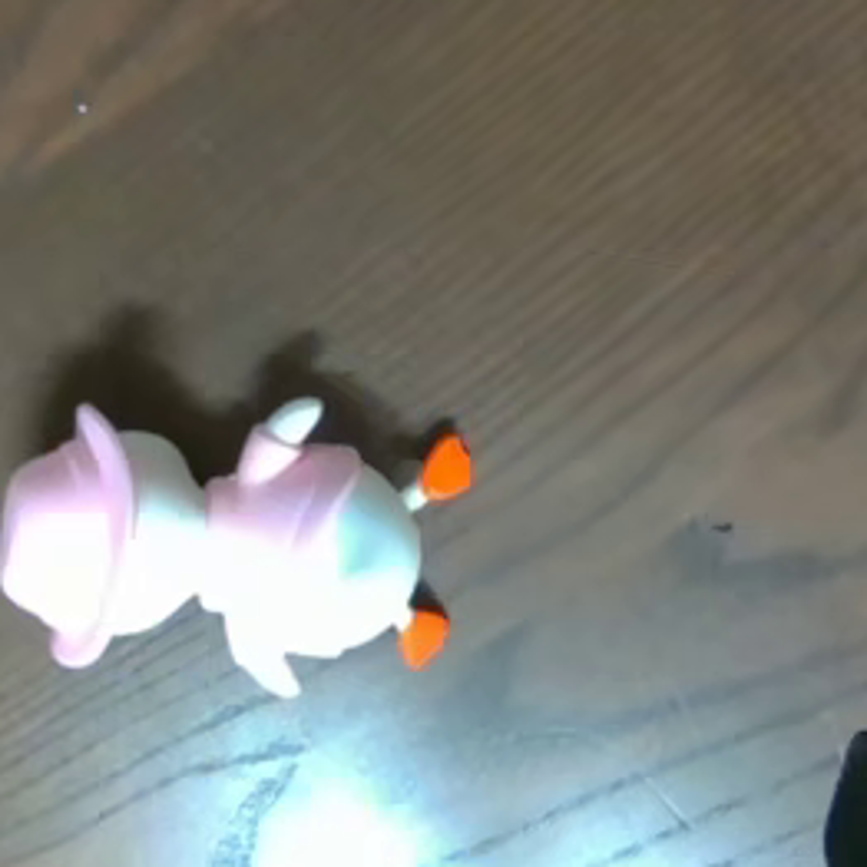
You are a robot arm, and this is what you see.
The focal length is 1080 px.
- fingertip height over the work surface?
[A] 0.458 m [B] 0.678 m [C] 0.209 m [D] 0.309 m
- C
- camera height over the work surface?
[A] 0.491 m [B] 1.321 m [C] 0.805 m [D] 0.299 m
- D
